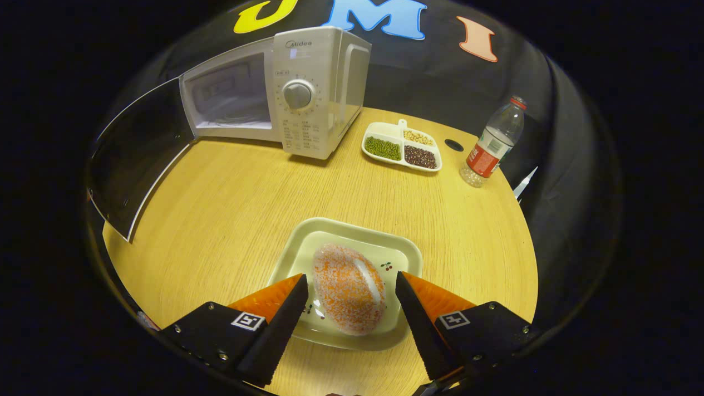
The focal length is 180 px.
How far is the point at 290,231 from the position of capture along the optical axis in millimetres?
205

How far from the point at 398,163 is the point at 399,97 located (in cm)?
37.2

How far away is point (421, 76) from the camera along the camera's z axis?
40.4cm

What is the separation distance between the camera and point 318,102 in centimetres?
18.8

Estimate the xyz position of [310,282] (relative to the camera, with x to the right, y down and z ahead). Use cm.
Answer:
(-4.4, 10.1, 16.6)

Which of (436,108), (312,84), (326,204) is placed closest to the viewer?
(312,84)

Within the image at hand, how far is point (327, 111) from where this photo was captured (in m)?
0.202

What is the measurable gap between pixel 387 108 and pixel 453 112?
0.237m

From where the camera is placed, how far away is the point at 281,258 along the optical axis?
0.169 meters

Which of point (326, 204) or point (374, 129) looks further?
point (374, 129)

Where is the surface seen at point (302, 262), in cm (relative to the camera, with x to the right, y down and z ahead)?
(-5.6, 8.3, 18.4)

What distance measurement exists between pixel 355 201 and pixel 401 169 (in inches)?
4.55

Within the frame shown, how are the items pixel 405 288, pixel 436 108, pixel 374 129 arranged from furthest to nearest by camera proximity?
pixel 436 108, pixel 374 129, pixel 405 288

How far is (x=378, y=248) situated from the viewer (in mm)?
203

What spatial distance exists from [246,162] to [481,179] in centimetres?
44.0

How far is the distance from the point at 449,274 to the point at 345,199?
18.3 cm

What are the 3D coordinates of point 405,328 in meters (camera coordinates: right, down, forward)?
(0.058, 0.156, 0.133)

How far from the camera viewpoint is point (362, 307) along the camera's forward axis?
0.126 metres

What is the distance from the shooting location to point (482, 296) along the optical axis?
0.510 feet

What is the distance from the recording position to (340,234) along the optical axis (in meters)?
0.209

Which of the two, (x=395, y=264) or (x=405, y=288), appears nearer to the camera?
(x=405, y=288)

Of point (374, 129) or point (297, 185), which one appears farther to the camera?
point (374, 129)

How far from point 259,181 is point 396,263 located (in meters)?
0.236
